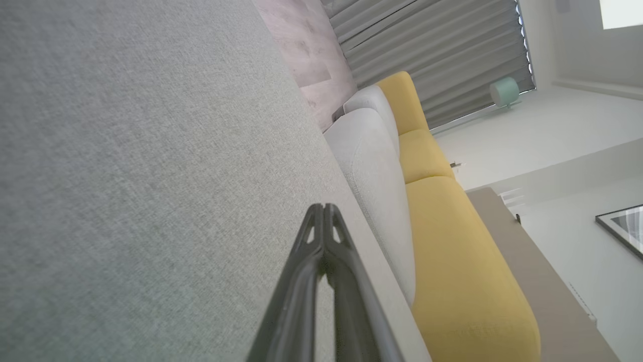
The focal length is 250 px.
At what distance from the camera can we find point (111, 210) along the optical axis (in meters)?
0.12

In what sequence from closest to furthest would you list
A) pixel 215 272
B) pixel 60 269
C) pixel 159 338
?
pixel 60 269 < pixel 159 338 < pixel 215 272

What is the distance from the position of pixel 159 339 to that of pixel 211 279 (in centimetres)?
4.3

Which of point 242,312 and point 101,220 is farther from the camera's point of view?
point 242,312

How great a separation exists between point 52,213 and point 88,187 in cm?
2.0

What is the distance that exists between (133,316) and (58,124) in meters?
0.10

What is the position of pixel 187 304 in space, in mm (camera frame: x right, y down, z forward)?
(-80, 67, 143)

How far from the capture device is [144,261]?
13.0 centimetres

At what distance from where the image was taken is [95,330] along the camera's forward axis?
0.10 metres

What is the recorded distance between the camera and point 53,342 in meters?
0.09

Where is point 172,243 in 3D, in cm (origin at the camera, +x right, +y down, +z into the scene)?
(-9.0, 3.1, 14.6)

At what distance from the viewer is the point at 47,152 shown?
10.7cm

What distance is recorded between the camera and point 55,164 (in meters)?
0.11

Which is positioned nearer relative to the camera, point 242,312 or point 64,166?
point 64,166

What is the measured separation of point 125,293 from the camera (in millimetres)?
118

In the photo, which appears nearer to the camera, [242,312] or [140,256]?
[140,256]

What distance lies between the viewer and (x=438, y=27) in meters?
2.85

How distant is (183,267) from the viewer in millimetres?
148

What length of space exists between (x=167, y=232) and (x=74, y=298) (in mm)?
52

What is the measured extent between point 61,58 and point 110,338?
149 millimetres

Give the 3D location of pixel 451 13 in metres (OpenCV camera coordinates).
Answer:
(1.532, -2.089, 2.779)

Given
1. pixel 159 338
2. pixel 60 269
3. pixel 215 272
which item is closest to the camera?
pixel 60 269
